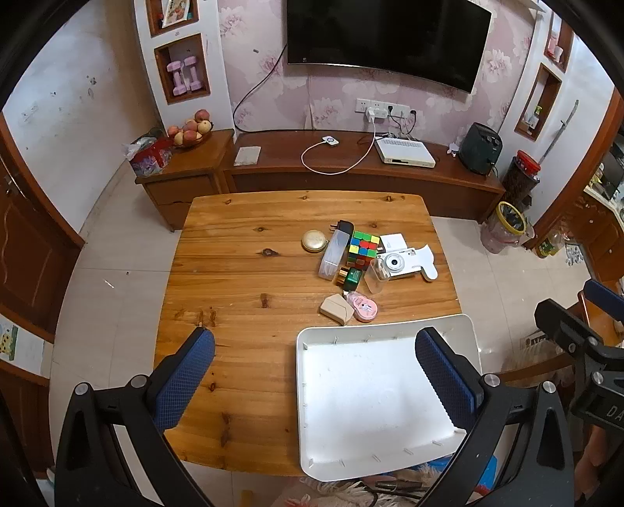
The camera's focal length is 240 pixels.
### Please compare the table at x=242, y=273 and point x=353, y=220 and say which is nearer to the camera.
The table at x=242, y=273

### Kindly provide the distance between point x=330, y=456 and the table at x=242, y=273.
15.0 inches

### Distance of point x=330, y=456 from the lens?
11.5 inches

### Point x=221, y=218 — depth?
21.2 inches

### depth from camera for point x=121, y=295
41.9 inches

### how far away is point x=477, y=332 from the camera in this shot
39.6 inches

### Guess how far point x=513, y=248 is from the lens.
51.1 inches

